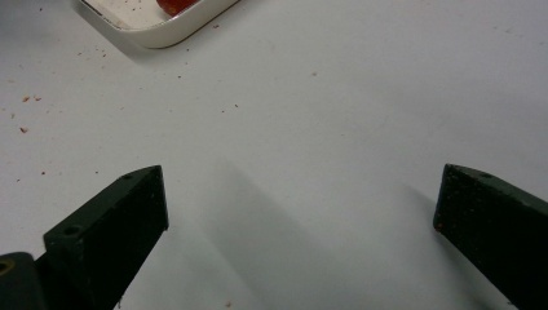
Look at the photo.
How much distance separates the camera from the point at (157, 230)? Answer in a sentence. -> The distance from the camera to the point at (157, 230) is 8.4 cm.
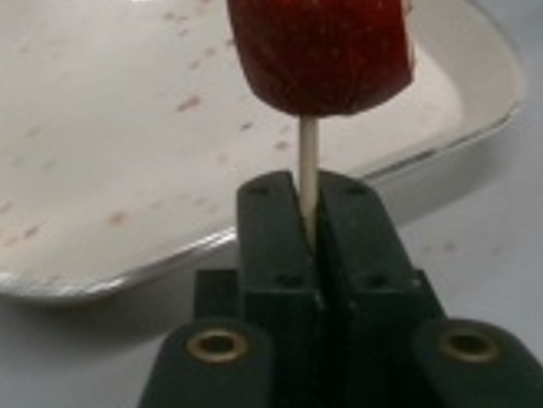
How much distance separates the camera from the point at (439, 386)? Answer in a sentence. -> The distance from the camera to the point at (439, 386) is 6.4 cm.
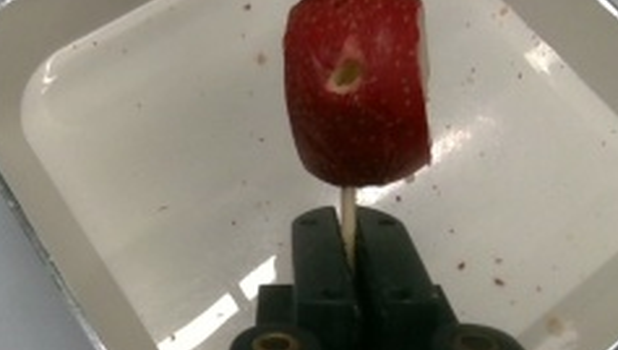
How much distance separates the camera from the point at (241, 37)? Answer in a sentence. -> The distance from the camera to the point at (241, 37) is 15.9 cm.
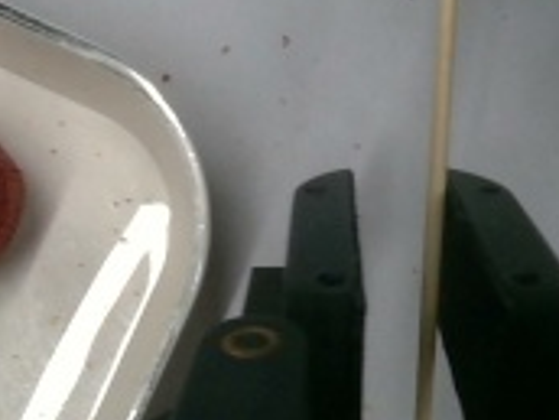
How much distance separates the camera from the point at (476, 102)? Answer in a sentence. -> The distance from the camera to the point at (476, 102) is 12.8 cm.
